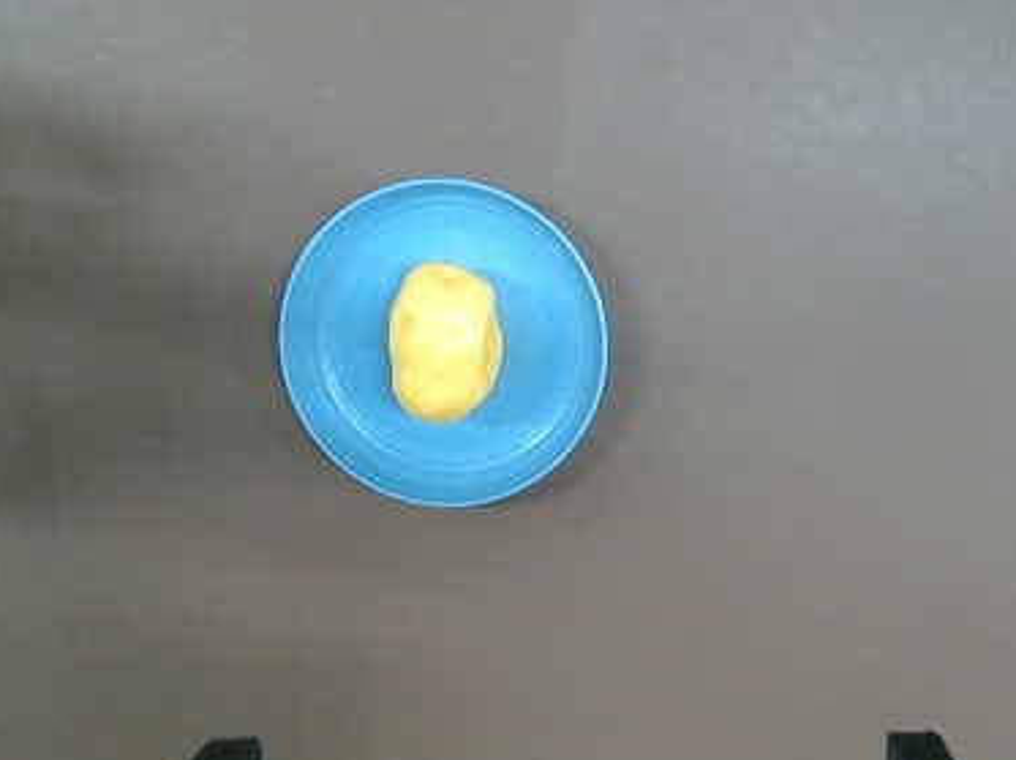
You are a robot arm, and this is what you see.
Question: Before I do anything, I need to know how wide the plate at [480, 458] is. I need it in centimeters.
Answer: 19.9 cm

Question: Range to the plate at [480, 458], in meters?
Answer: 0.657 m

